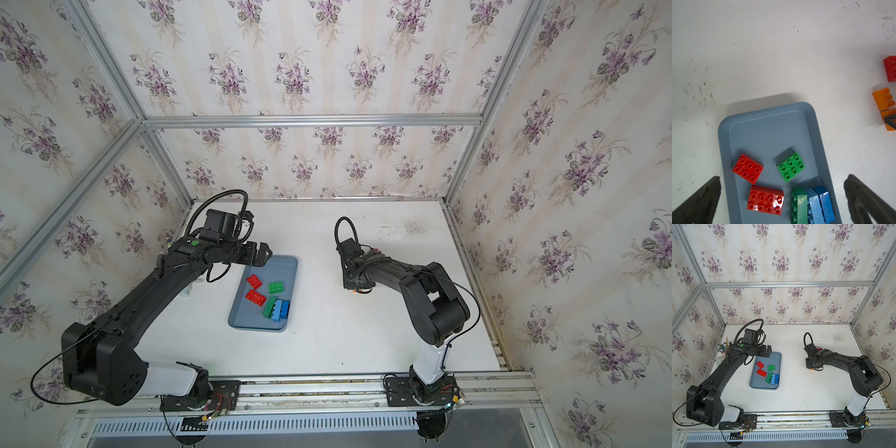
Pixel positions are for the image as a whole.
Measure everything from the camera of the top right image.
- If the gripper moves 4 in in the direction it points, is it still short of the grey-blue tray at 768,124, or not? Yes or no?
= yes
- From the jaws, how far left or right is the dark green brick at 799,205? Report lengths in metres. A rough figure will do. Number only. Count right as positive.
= 0.03
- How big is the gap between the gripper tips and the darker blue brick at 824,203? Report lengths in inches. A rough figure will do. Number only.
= 8
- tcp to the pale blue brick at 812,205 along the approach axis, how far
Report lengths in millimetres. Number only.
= 69
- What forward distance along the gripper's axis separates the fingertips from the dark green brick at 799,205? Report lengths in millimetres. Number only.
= 66
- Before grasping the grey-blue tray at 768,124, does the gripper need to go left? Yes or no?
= yes
